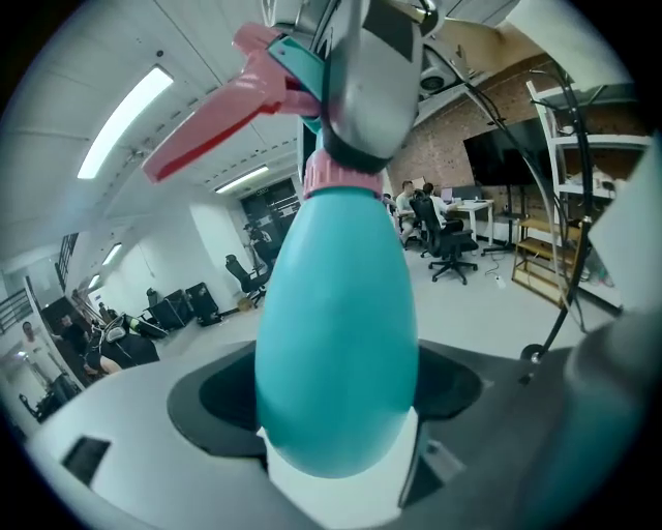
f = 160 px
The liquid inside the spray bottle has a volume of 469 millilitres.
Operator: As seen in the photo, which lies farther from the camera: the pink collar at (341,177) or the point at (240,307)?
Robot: Probably the point at (240,307).
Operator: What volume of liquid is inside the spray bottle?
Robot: The spray bottle contains 469 millilitres of liquid.
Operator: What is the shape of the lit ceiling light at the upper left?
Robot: It is a long, narrow strip.
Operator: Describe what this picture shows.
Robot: A fisheye view shows a teal spray bottle with a pink trigger held up close by a gripper, with an office containing desks, chairs and people in the background.
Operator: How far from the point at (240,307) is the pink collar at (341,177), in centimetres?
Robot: It's about 362 centimetres.
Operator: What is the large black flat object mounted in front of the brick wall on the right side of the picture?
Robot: A TV screen
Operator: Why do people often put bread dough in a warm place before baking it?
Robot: Warmth helps the yeast make the dough rise.
